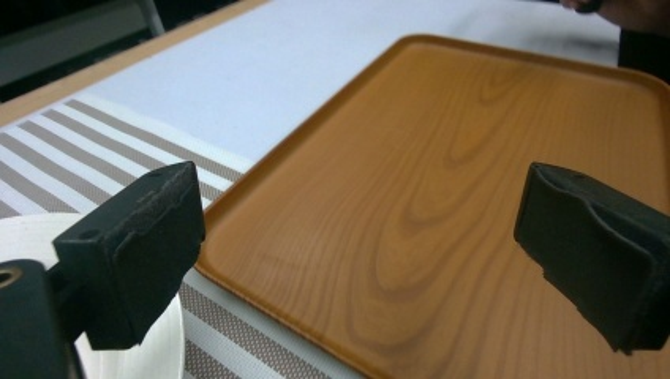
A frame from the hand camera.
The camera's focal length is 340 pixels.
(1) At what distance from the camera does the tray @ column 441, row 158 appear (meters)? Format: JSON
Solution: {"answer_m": 0.271}
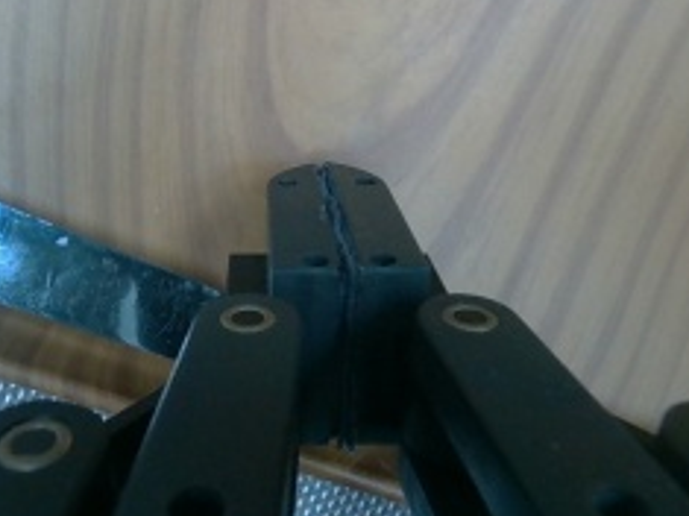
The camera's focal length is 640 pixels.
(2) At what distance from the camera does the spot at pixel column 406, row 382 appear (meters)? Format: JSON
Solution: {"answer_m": 0.083}
